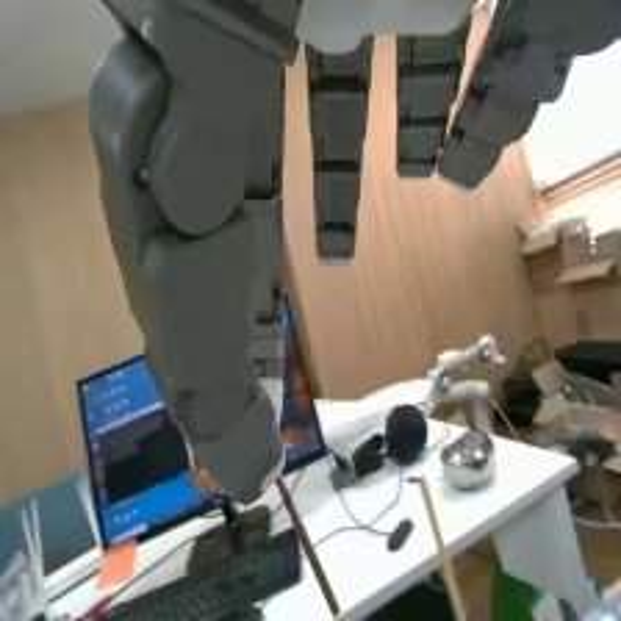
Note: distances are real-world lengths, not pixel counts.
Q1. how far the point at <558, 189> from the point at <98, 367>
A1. Around 146.3 in.

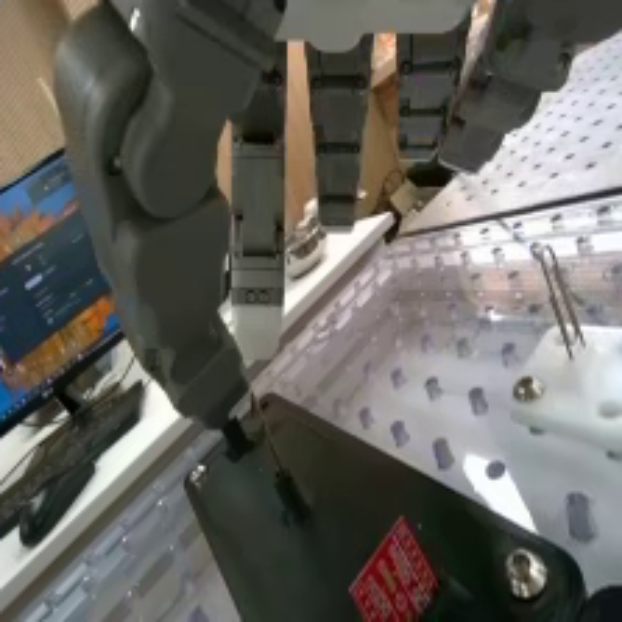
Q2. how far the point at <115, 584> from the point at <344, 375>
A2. Around 6.0 in.

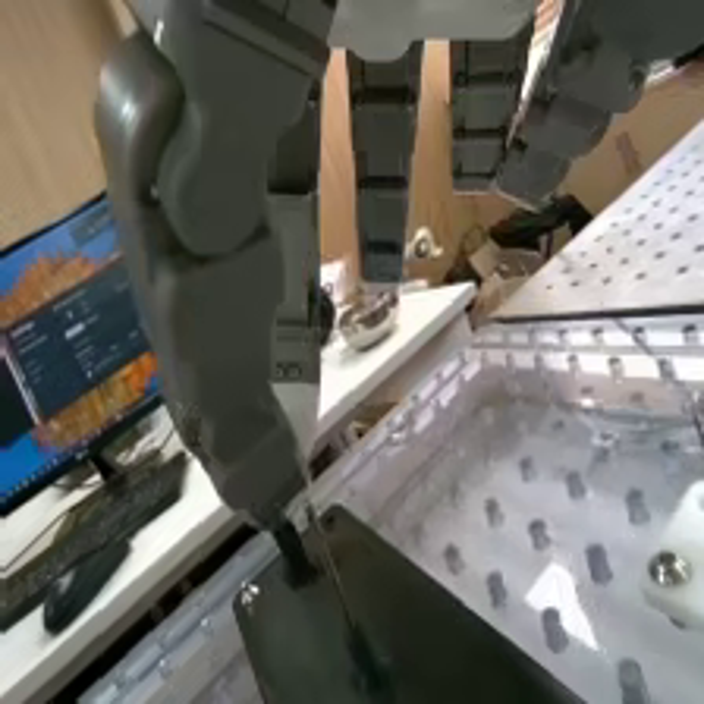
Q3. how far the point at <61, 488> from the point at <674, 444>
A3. Around 50.9 in.

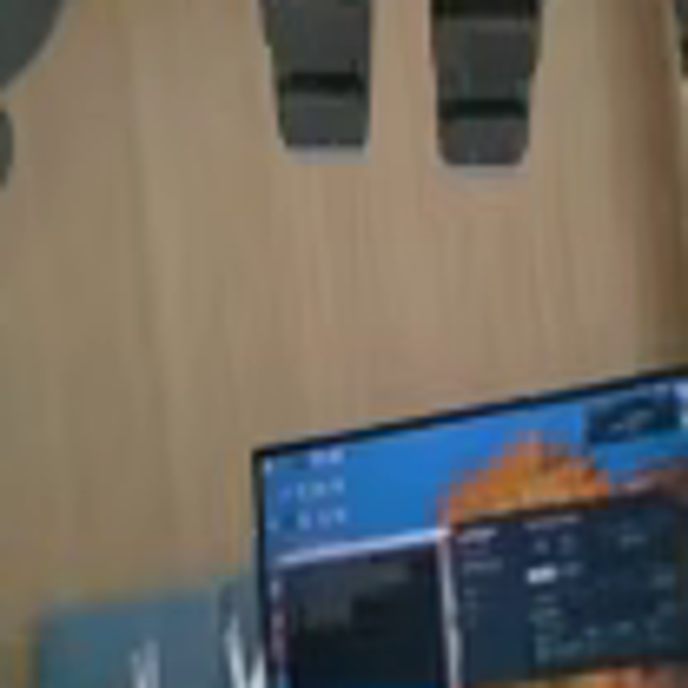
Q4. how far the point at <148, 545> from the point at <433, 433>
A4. Around 79.7 in.

